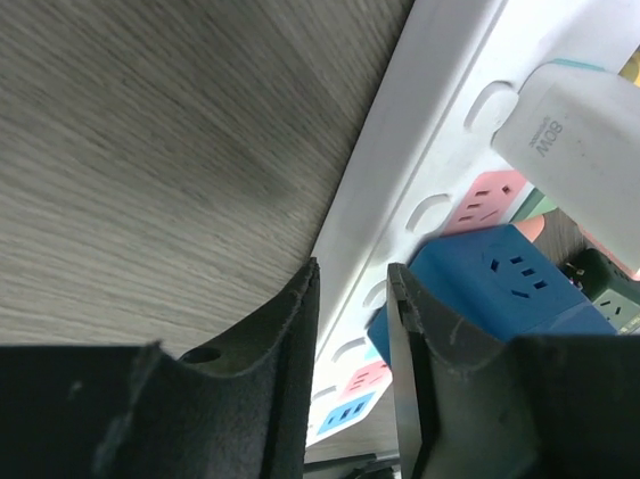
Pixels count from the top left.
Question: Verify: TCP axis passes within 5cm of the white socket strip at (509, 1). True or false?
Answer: false

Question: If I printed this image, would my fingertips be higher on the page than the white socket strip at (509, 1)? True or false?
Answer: false

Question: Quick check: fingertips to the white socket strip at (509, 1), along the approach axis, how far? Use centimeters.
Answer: 2.1cm

